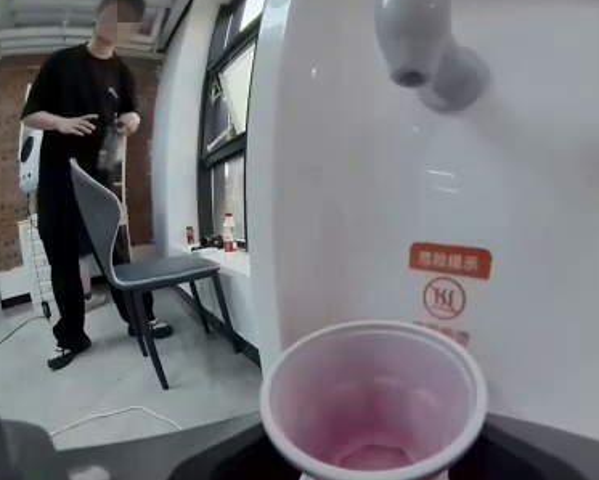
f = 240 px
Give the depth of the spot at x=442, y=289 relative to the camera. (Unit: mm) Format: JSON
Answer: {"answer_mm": 83}
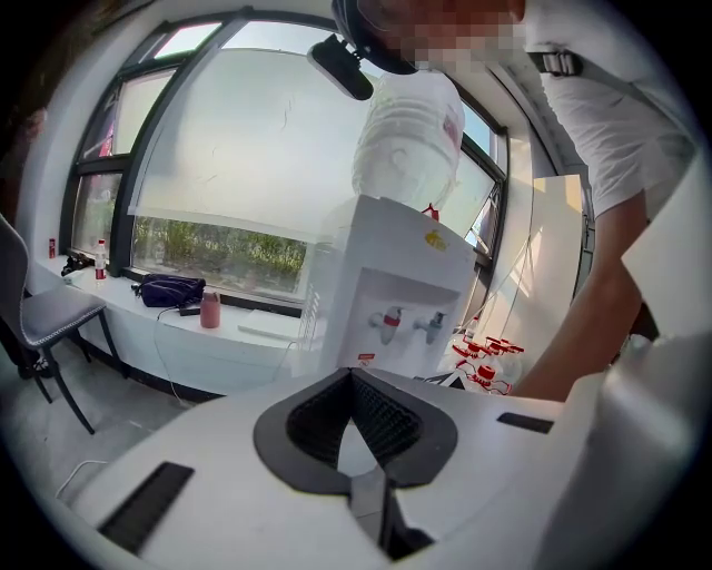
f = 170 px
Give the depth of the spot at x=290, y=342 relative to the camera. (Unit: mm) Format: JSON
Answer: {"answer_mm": 595}
